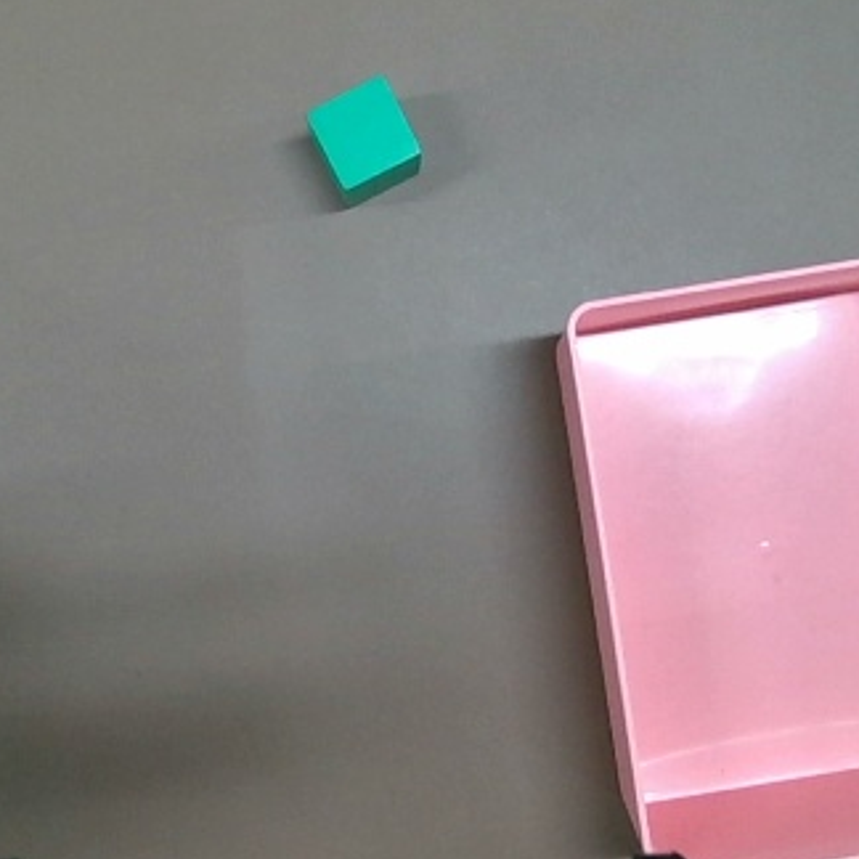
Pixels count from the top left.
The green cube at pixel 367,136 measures 2 inches across.
